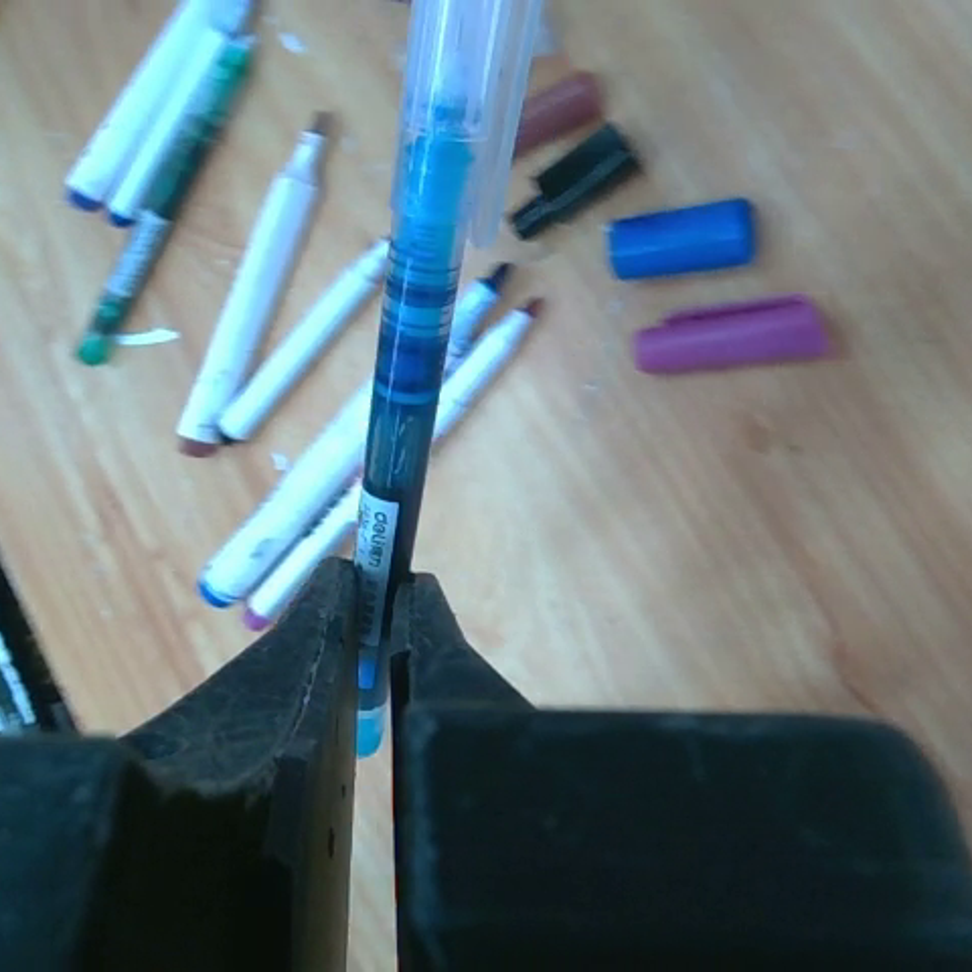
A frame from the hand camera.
Relative to the hand, does the blue cap at (699, 237) fall on the left or right?
[A] left
[B] right
=> [B]
How far to the side of the end effector does the purple cap at (760, 333) lie?
[A] 8.3 centimeters to the right
[B] 8.3 centimeters to the left
=> [A]
If the gripper were to line up with the blue pen, would it shift left or right?
[A] left
[B] right
=> [B]
Along the gripper's pointing direction, would the blue cap at (699, 237) lie beyond a 7 centimeters advance?
[A] Yes
[B] No
=> [A]
